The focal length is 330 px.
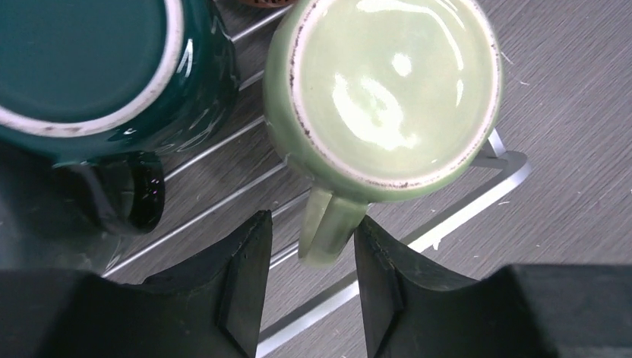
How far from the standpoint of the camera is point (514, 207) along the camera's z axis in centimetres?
26.7

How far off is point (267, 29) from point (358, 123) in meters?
0.153

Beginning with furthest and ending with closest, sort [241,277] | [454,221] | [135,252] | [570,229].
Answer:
[570,229] → [135,252] → [454,221] → [241,277]

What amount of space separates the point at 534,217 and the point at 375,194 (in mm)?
232

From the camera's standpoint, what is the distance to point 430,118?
0.350ft

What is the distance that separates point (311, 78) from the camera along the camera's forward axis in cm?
10.0

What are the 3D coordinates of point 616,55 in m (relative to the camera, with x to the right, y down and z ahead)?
(0.245, -0.100, 0.264)

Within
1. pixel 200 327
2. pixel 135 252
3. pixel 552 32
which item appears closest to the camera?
pixel 200 327

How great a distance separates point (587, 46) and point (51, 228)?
0.363 meters

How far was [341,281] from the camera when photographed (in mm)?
156

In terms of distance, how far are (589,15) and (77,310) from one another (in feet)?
1.174

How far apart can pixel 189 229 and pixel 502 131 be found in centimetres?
24.9

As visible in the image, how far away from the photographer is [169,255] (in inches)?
9.08

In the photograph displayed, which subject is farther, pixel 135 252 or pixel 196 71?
pixel 135 252

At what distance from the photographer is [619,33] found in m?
0.262

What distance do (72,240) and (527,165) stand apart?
200mm

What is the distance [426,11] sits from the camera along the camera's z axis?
4.07 inches

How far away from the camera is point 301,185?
0.783 ft

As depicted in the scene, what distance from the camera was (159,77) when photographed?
0.097 m

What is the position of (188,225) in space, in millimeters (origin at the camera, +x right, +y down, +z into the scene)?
(-89, 33, 230)

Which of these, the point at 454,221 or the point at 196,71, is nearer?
the point at 196,71

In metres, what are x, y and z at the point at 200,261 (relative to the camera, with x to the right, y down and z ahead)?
(-0.032, 0.022, 0.090)
